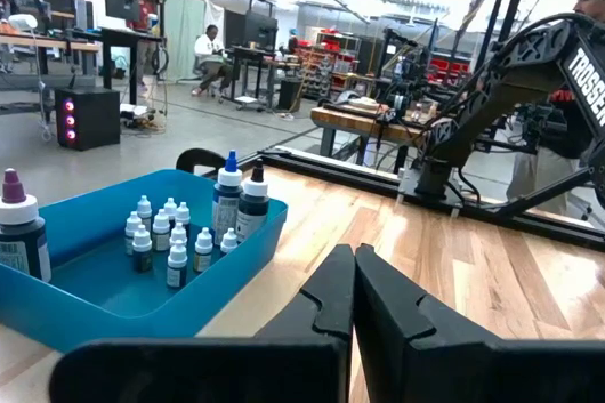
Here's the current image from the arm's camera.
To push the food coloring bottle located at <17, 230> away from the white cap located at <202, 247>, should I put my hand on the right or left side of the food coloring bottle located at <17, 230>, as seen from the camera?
right
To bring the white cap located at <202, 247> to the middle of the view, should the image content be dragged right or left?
right
